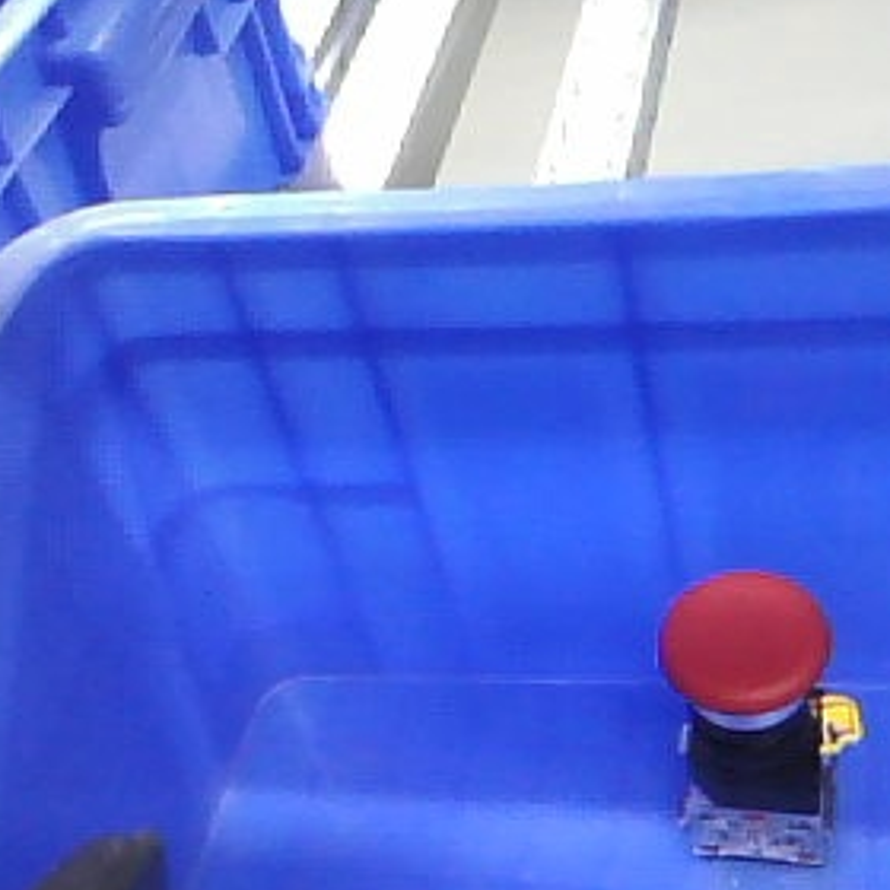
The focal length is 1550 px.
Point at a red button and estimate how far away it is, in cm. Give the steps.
Location: (745, 643)
Opposite edges: (659, 643), (831, 643)
Apparent span = 831 - 659 = 172 px
Actual span ≈ 3.7 cm
Distance from the camera = focal length * actual span / apparent span = 1550 * 3.7 / 172 = 33.3 cm
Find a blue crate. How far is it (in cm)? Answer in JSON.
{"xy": [271, 526], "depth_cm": 40.3}
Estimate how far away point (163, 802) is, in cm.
39.4
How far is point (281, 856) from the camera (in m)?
0.41
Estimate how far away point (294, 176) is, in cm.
63.5
